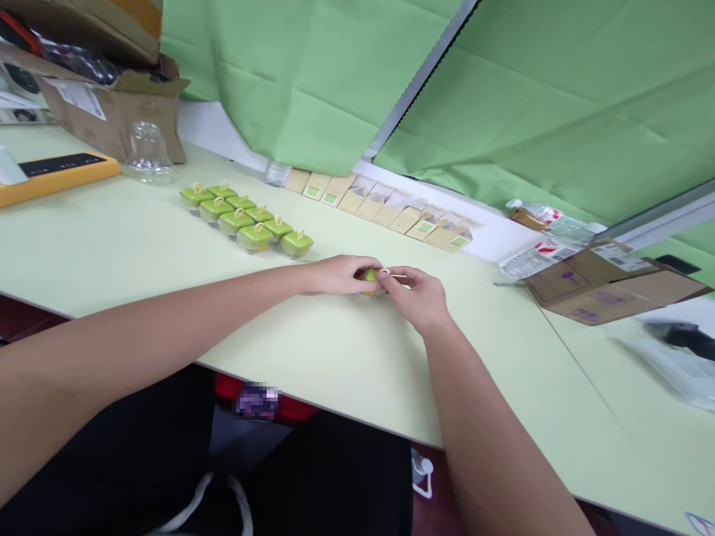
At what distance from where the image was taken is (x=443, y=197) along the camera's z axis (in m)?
0.658

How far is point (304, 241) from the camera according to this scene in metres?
0.369

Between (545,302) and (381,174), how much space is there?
58.2cm

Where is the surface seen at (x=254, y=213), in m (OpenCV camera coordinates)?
(-0.178, -0.126, 0.377)

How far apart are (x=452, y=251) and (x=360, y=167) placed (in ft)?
1.271

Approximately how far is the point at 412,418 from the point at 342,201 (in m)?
0.574

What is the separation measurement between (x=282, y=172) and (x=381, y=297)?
0.462m

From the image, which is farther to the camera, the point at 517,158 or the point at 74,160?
the point at 517,158

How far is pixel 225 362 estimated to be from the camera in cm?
21.9

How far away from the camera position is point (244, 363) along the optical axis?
22.8 centimetres

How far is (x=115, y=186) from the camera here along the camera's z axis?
12.91 inches

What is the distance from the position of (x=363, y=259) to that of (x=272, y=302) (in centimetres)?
16.1

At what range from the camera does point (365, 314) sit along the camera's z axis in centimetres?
36.1

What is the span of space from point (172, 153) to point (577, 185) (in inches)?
38.38

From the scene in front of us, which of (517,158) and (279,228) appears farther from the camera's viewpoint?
(517,158)

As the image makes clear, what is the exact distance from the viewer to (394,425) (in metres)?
0.252

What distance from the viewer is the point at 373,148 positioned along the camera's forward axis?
24.16 inches

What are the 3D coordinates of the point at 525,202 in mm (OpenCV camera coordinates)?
(461, -245, 744)

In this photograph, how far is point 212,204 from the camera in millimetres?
342

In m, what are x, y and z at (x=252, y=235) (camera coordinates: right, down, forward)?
(-0.158, -0.066, 0.329)
